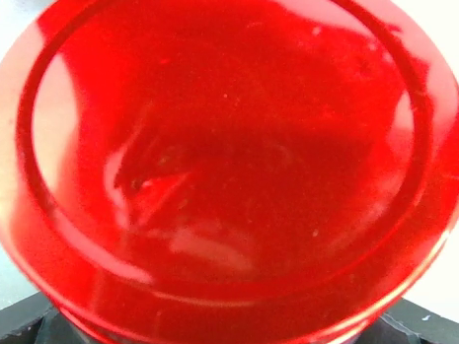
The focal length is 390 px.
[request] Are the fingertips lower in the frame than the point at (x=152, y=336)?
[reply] No
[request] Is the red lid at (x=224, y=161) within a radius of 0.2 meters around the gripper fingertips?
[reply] Yes
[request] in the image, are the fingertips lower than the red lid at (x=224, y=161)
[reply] Yes
